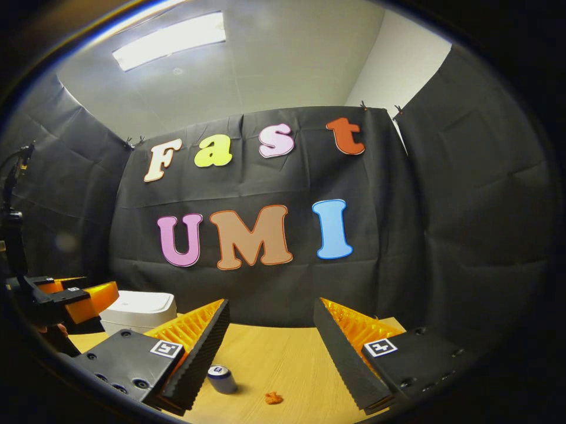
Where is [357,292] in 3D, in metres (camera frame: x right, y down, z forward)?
(0.322, 0.375, 0.707)

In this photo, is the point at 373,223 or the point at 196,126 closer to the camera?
the point at 373,223

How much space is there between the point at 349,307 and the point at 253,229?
1.861ft

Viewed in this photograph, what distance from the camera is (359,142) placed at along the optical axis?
38.93 inches

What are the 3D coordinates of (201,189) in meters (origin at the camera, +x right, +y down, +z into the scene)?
(-0.418, -0.139, 0.940)

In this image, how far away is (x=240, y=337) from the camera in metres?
0.61

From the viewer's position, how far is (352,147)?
97.6 centimetres

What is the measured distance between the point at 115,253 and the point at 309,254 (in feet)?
4.01

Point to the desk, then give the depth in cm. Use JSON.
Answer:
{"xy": [285, 359], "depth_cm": 43.7}

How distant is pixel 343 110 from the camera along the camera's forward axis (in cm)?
111.4

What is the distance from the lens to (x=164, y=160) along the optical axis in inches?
42.09

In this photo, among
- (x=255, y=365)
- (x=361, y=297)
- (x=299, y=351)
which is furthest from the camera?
(x=361, y=297)

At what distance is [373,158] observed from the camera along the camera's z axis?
3.027ft

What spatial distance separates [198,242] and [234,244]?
18.2 cm

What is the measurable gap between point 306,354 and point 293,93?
229.3 cm

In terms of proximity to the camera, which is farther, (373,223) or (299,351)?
(373,223)

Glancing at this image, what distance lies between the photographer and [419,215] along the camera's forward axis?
79.1cm

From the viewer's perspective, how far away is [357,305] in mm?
692
